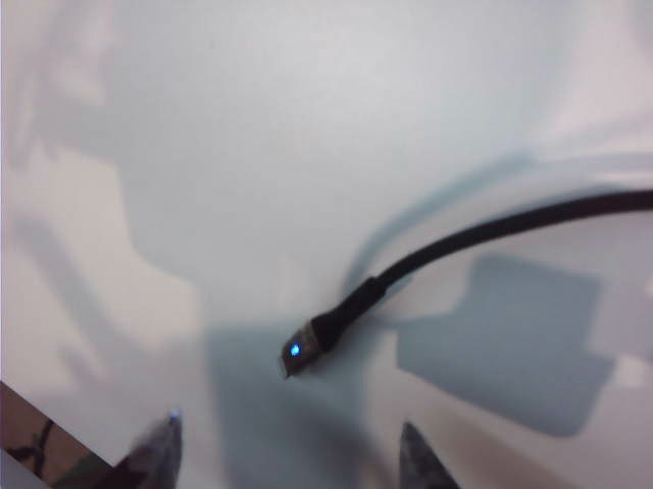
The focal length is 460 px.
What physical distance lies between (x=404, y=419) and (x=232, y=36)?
109 mm

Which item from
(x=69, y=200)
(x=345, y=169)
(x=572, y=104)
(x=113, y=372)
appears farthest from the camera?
(x=113, y=372)

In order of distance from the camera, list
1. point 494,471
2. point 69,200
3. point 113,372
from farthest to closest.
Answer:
point 113,372 > point 69,200 > point 494,471

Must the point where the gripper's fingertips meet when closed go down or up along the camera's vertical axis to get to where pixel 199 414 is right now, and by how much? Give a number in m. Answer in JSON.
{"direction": "down", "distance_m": 0.029}

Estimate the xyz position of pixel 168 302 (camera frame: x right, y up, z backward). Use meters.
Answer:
(-0.055, -0.020, -0.157)

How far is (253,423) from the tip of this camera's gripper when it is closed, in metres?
0.078

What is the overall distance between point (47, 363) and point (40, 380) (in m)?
0.020

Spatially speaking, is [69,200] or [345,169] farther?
[69,200]

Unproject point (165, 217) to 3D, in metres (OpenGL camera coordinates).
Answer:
(-0.050, 0.008, -0.139)

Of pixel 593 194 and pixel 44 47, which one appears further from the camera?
pixel 44 47

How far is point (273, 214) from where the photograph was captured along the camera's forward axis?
12.1cm

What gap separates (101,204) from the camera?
5.90 inches

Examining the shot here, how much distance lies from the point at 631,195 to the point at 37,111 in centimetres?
16.0

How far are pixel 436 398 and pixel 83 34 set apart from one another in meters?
0.134

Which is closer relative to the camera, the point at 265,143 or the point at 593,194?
the point at 593,194

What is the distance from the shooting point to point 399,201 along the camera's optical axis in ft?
0.341

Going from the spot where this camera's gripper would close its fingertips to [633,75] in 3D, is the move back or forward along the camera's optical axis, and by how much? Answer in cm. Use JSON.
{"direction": "back", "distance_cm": 1.9}

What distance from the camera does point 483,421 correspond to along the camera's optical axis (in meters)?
0.121

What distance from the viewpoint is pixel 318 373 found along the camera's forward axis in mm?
140

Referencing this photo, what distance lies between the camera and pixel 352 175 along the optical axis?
0.106 m

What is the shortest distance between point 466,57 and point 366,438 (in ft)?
0.366

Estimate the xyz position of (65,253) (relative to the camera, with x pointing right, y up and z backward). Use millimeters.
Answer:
(-97, -4, -171)

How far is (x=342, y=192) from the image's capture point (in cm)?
10.9

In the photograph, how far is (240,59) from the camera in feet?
0.347

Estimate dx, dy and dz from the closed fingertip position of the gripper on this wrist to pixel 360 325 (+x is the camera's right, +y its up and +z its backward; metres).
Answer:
(0.017, 0.015, -0.029)

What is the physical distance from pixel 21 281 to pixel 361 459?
0.508ft

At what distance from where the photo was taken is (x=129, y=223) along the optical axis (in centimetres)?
14.8
